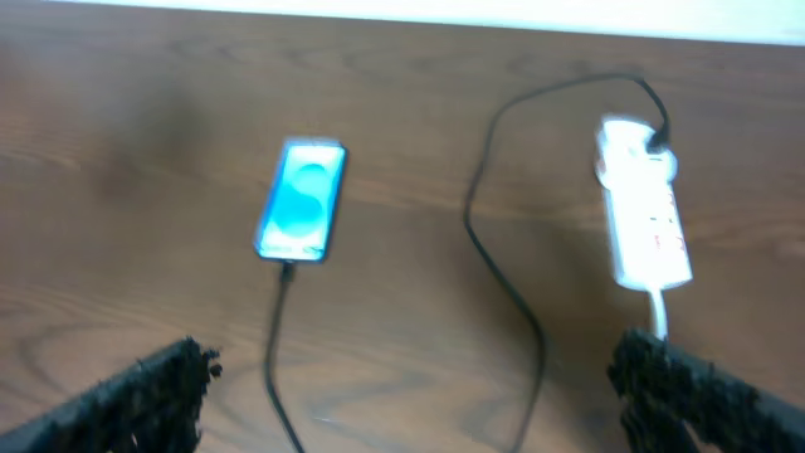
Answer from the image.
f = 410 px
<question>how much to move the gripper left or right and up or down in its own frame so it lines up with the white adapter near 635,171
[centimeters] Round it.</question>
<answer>right 24 centimeters, down 5 centimeters</answer>
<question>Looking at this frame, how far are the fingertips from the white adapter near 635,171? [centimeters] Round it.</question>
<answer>41 centimeters</answer>
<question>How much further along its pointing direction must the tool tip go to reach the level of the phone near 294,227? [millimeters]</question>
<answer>333 millimeters</answer>
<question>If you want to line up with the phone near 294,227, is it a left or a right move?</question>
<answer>left</answer>
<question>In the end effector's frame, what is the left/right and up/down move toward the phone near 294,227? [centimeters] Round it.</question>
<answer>left 12 centimeters, down 12 centimeters</answer>
